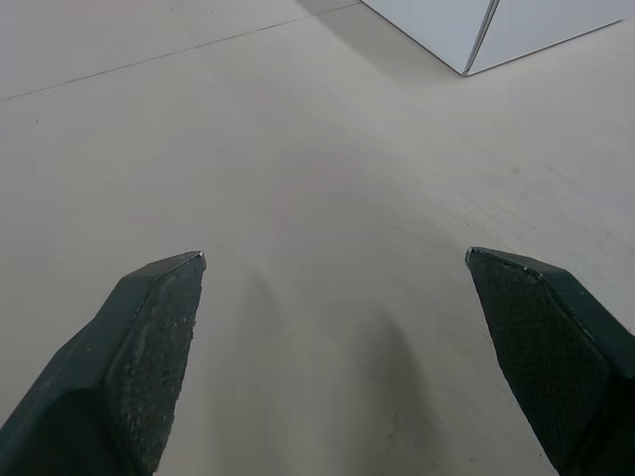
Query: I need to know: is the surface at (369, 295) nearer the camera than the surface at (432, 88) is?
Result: Yes.
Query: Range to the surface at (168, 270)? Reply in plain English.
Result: Estimated at 80 mm.
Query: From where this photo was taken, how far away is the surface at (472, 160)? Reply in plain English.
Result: Maybe 177 mm.
